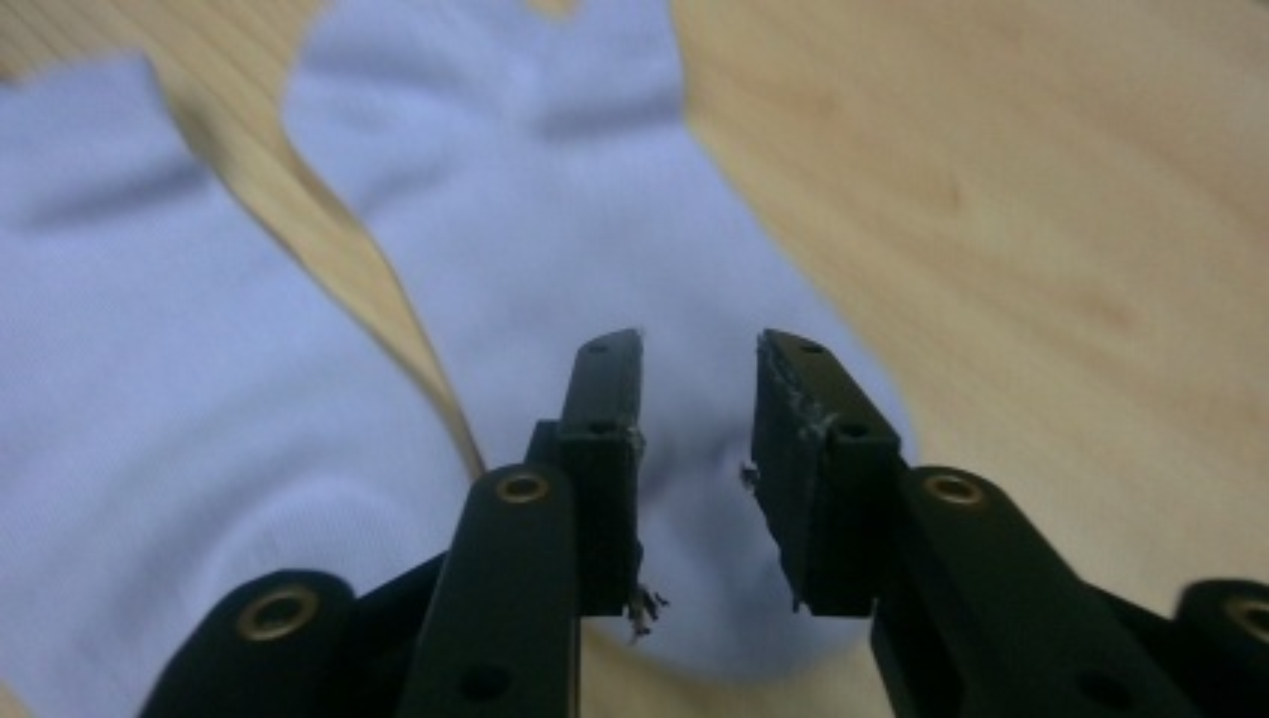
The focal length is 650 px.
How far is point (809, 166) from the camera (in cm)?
16.9
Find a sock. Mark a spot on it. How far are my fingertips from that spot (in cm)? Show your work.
Where the fingertips would meet: at (684, 396), depth ≈ 11.2 cm
Sock: at (486, 127), depth ≈ 16.6 cm
Forward = object depth - fingertip depth = 16.6 - 11.2 = 5.4 cm
Right of the fingertips ≈ -4.6 cm
Down from the fingertips ≈ -6.6 cm
Total distance = √(forward² + right² + down²) = √(5.4² + (-4.6)² + (-6.6)²) = 9.7 cm
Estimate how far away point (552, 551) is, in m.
0.061
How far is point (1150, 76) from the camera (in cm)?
19.2
